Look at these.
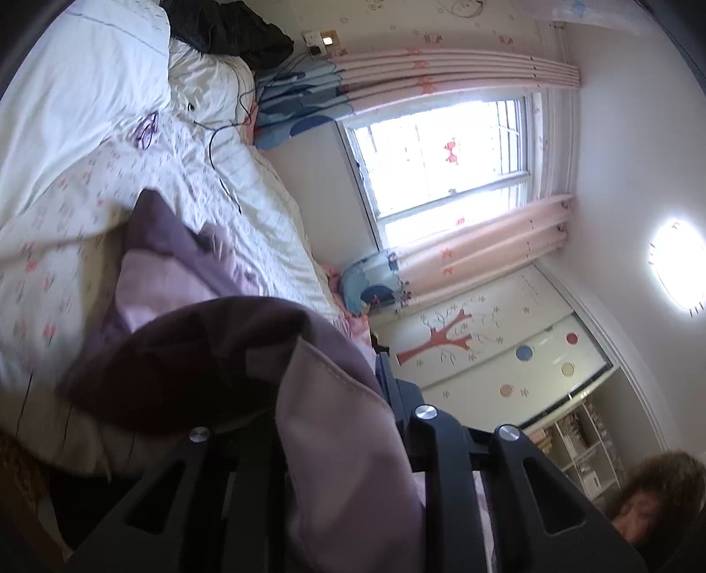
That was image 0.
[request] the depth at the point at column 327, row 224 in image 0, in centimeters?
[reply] 152 centimetres.
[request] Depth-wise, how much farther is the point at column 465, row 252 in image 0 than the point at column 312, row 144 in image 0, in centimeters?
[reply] 61 centimetres.
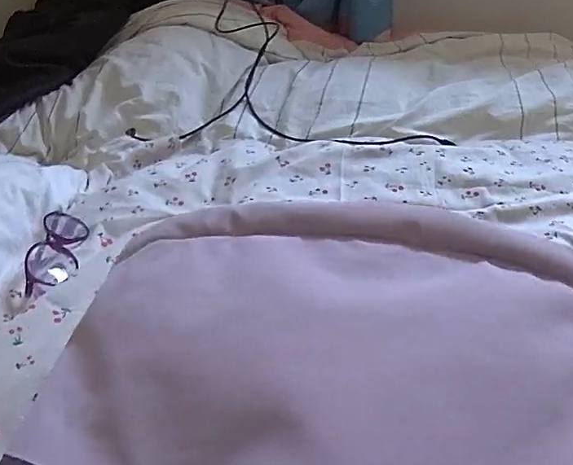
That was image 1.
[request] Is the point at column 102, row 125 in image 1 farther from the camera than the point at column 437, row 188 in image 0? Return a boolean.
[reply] False
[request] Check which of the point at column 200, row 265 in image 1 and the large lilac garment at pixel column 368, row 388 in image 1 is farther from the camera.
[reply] The point at column 200, row 265 in image 1.
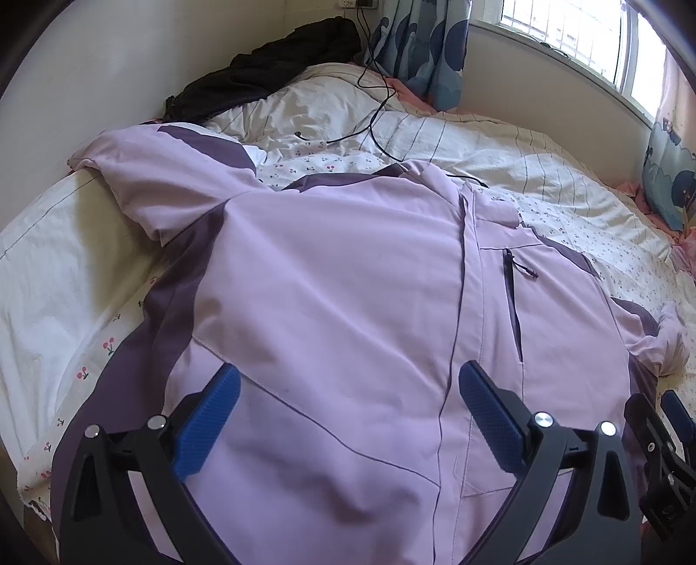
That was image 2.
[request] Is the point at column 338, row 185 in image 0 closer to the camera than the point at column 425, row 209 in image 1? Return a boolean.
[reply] False
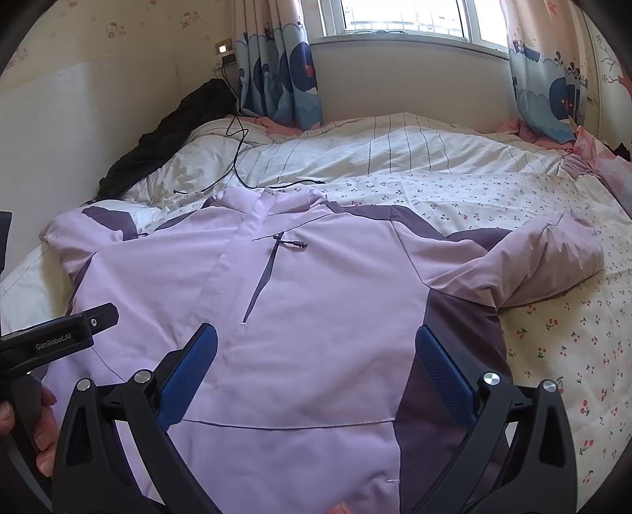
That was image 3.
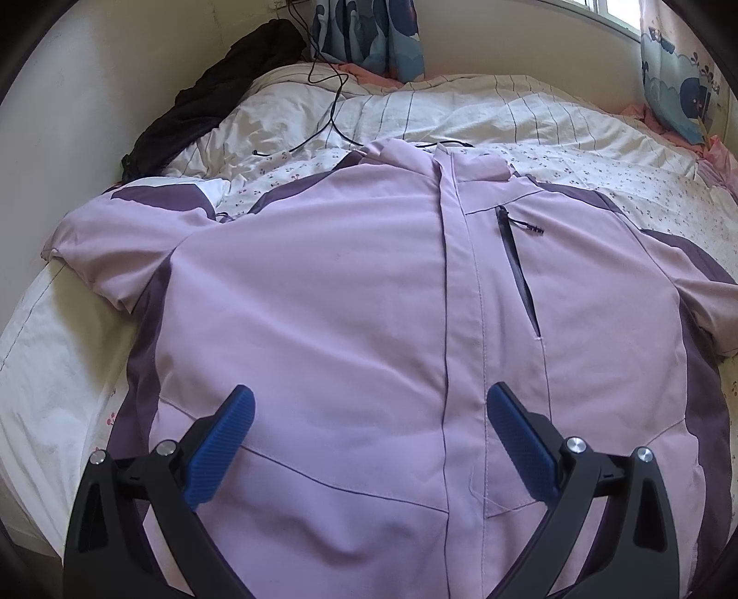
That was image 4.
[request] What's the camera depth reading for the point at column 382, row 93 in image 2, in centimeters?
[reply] 59 centimetres.
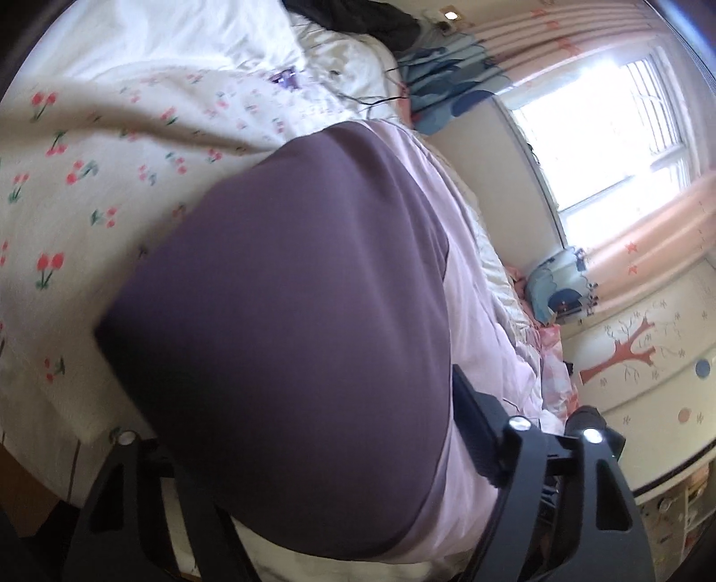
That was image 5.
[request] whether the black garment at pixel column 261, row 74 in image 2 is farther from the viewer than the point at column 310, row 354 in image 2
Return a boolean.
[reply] True
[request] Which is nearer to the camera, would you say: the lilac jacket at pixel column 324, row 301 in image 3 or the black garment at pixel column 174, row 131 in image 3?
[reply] The lilac jacket.
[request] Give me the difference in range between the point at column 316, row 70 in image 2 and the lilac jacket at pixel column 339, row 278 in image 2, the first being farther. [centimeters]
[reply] 36 centimetres.
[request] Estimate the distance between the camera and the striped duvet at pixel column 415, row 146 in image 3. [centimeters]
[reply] 58 centimetres.
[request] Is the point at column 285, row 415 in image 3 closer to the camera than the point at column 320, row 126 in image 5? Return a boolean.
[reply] True
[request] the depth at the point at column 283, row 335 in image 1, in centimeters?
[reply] 17 centimetres.
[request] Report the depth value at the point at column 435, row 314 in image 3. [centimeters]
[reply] 18 centimetres.
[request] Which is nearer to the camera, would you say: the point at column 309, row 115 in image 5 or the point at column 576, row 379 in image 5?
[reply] The point at column 309, row 115 in image 5.
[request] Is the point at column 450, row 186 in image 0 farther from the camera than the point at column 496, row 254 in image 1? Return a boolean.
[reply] True
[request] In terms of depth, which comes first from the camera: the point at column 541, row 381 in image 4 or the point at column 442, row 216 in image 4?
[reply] The point at column 541, row 381 in image 4.
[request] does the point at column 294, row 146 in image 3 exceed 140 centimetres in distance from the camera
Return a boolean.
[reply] False
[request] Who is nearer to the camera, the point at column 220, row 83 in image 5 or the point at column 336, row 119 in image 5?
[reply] The point at column 220, row 83 in image 5.
